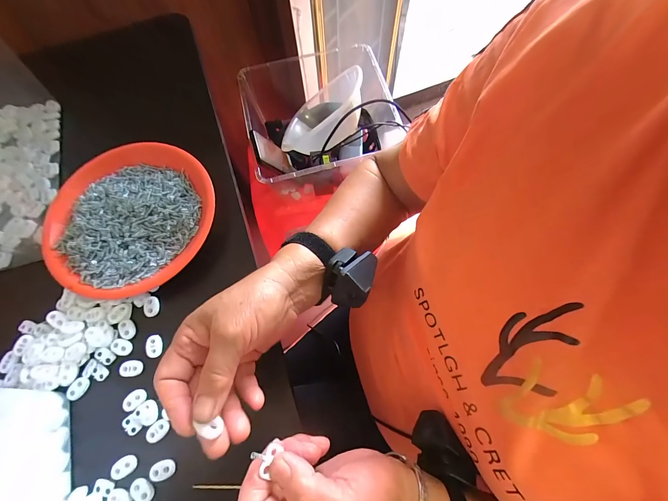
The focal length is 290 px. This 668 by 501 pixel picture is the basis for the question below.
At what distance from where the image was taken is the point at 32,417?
27.6 centimetres

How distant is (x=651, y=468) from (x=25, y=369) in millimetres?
496

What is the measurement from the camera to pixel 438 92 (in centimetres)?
133.0

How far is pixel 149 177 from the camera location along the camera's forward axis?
36.3cm

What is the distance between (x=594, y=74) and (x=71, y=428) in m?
0.503

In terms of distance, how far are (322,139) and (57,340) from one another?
1.669 ft

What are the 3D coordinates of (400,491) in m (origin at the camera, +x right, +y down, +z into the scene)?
(0.044, 0.159, 0.192)

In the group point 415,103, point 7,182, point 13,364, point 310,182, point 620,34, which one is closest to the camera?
point 620,34

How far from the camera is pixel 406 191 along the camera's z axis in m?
0.349

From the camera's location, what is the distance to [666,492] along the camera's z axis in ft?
0.445

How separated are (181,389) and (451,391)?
20.1 centimetres

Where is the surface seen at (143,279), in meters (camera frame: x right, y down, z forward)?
(-0.211, 0.032, 0.322)

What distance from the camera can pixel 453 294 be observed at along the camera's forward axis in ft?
0.718

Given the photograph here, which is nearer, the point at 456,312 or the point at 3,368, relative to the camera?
the point at 456,312

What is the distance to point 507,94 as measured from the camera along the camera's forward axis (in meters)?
0.179

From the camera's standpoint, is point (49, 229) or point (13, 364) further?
point (49, 229)

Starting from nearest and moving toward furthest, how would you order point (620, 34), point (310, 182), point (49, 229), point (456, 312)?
point (620, 34)
point (456, 312)
point (49, 229)
point (310, 182)

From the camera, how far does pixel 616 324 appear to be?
5.85 inches

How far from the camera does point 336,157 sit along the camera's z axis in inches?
26.24

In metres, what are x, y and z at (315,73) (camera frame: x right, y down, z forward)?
(-0.044, -0.411, 0.678)

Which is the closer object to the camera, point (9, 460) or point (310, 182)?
point (9, 460)

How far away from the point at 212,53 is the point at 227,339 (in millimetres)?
899

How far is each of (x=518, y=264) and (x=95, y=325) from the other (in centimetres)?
39.7
